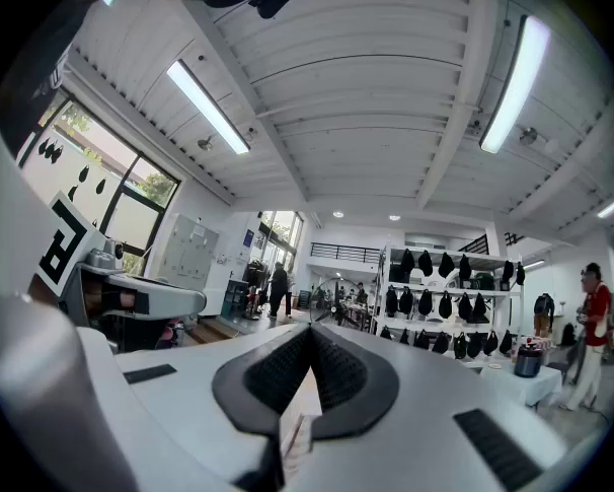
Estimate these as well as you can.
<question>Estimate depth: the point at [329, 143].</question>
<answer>roughly 1.694 metres</answer>
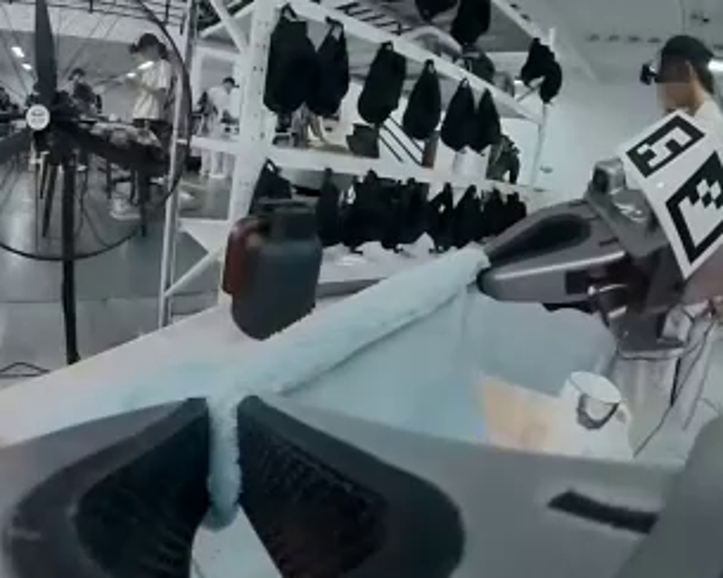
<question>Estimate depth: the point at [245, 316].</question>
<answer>roughly 0.547 metres</answer>
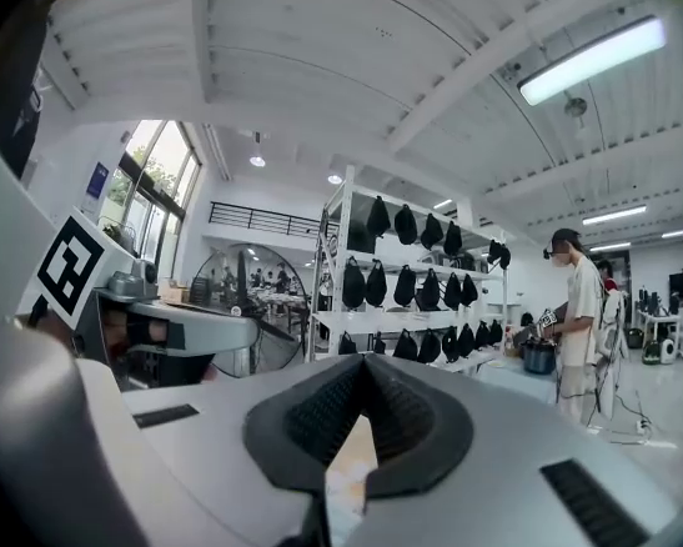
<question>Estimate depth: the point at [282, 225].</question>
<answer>roughly 6.565 metres</answer>
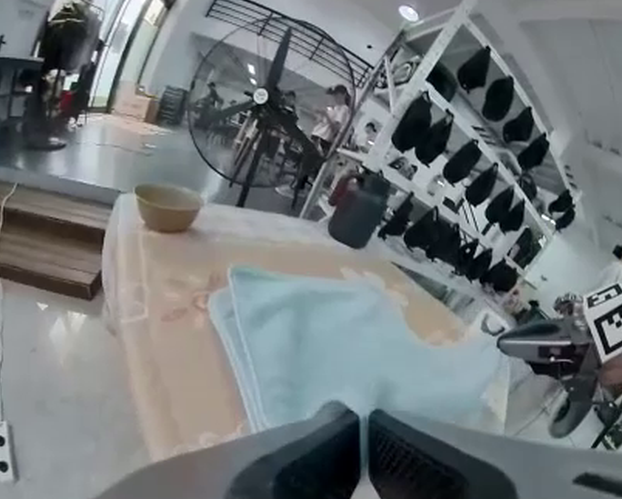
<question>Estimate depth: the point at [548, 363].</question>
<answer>roughly 0.186 metres</answer>
